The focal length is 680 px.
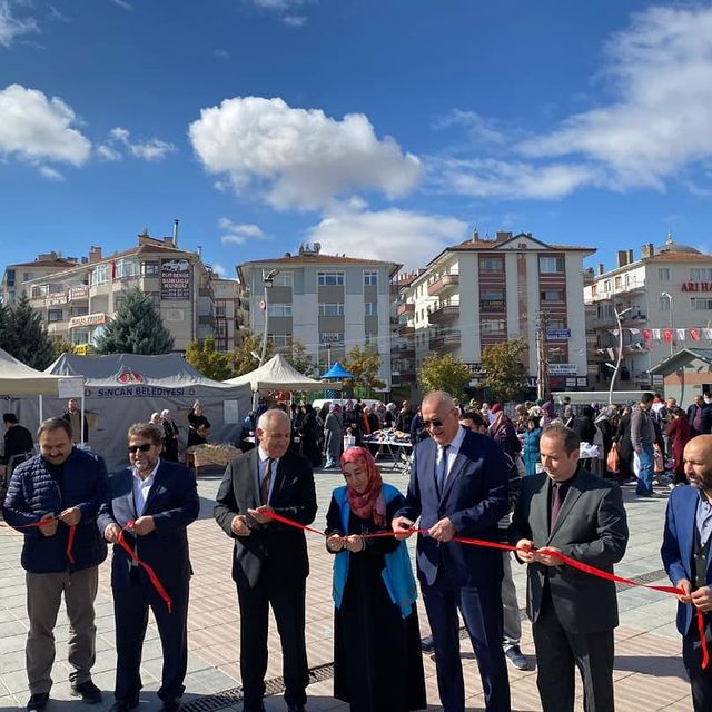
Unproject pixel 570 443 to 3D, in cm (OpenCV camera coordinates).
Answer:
(106, 43, 335)

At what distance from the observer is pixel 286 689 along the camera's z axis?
156 inches

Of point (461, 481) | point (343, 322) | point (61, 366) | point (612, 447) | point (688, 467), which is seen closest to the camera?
point (688, 467)

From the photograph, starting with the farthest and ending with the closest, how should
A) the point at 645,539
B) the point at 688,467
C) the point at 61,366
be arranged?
the point at 61,366, the point at 645,539, the point at 688,467

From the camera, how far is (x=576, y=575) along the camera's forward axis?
3281mm

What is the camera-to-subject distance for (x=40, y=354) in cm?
3472

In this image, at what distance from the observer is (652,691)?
13.8 feet

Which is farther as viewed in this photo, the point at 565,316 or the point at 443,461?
the point at 565,316

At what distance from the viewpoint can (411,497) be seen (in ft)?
12.9

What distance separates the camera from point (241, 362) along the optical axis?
4662 cm

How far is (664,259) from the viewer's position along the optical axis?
6388 cm

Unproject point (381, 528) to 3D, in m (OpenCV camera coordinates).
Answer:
(0.14, 0.98, 3.83)

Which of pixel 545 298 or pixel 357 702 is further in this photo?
pixel 545 298

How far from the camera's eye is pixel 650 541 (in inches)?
340

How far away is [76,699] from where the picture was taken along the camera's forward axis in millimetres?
4211

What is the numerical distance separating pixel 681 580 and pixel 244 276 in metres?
58.5

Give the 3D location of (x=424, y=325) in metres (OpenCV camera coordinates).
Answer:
(6.73, -3.01, 66.75)

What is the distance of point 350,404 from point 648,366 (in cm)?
4448

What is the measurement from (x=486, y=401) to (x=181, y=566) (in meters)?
52.1

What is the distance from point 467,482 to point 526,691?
5.14 feet

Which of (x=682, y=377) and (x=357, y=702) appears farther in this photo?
(x=682, y=377)

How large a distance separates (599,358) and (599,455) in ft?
176

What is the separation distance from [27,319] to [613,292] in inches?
2199
